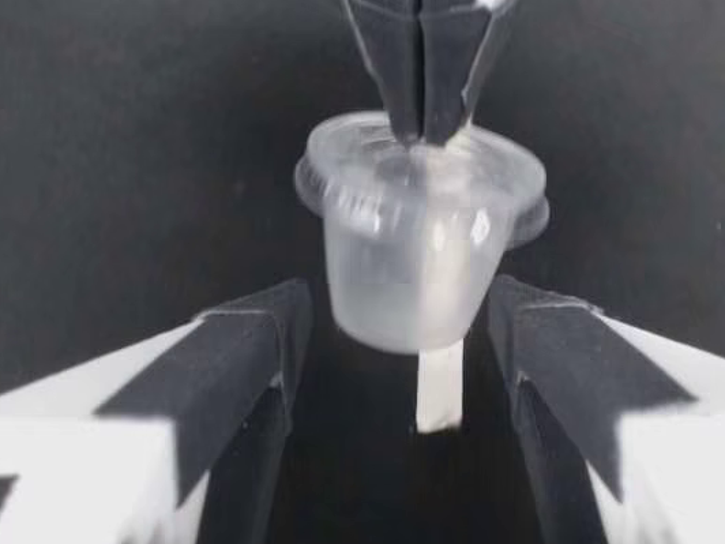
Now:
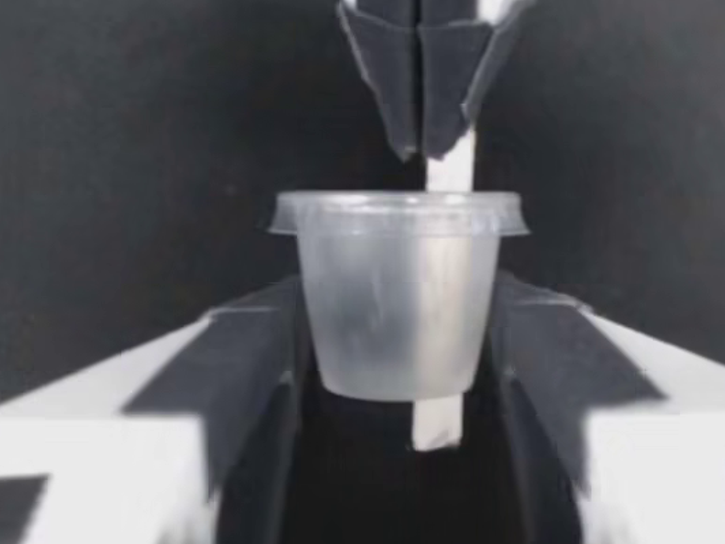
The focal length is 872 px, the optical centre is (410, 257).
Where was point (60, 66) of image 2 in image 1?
[76, 73]
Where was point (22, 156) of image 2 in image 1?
[38, 158]
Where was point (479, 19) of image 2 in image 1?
[477, 3]
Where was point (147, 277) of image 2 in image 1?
[157, 272]
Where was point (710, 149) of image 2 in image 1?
[704, 149]
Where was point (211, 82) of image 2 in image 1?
[221, 88]
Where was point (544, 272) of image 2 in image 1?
[544, 266]
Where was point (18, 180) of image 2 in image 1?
[33, 181]
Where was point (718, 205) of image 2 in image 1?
[713, 202]
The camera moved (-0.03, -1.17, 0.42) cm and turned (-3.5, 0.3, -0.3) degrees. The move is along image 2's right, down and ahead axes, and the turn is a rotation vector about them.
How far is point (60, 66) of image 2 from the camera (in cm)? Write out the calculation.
Same point in image 1: (76, 73)
Lens distortion: small
Without the rotation = (76, 73) rotated by (3.5, -0.3, 0.3) degrees = (67, 14)
Shift in y = 14 - 66 = -52 px
Pixels from centre = 14 - 257 = -243 px
Depth = (focal length * move down - pixels from centre * move ahead) / shift = (872 * (-1.17) - (-243) * 0.42) / (-52) = (-1020.24 - (-102.06)) / (-52) = -918.18 / (-52) = 17.7 cm
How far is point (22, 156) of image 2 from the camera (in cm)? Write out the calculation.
Same point in image 1: (38, 158)
Lens distortion: small
Without the rotation = (38, 158) rotated by (3.5, -0.3, 0.3) degrees = (30, 101)
Shift in y = 101 - 156 = -55 px
Pixels from centre = 101 - 257 = -156 px
Depth = (focal length * move down - pixels from centre * move ahead) / shift = (872 * (-1.17) - (-156) * 0.42) / (-55) = (-1020.24 - (-65.52)) / (-55) = -954.72 / (-55) = 17.4 cm
